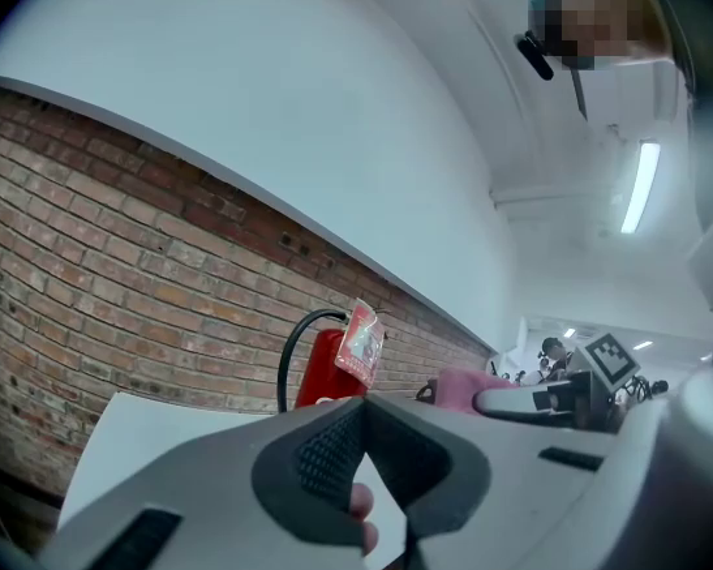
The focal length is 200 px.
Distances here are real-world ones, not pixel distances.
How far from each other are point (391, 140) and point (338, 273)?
24.81 inches

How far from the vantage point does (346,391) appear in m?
0.308

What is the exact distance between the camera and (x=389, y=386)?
104.8 cm

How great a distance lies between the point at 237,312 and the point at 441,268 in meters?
0.994

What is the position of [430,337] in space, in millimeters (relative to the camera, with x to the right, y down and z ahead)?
(528, 369, 1315)

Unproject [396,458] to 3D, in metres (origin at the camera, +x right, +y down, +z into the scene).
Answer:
(0.019, 0.082, 0.073)

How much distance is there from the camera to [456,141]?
3.893 feet

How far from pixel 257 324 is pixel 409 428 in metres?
0.644

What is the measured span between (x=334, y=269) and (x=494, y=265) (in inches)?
72.69

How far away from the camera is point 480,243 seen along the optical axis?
147.5 cm

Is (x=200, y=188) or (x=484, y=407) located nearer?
(x=484, y=407)

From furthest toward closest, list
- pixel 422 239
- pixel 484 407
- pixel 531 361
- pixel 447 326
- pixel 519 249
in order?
pixel 531 361 → pixel 519 249 → pixel 447 326 → pixel 422 239 → pixel 484 407

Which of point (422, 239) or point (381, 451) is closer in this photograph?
point (381, 451)

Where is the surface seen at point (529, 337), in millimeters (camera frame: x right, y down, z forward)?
(4723, 1368, 4180)

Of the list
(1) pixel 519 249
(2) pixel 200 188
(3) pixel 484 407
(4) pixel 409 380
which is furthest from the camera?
(1) pixel 519 249

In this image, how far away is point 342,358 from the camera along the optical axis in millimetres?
283

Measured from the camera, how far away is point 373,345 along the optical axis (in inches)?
13.40

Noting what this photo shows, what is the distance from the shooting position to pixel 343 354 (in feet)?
0.945

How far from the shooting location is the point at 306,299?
71.7 centimetres

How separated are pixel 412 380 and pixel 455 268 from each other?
2.612ft

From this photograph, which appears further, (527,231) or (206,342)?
(527,231)

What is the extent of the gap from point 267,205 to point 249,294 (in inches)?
11.65

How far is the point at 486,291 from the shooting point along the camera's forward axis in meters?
1.666
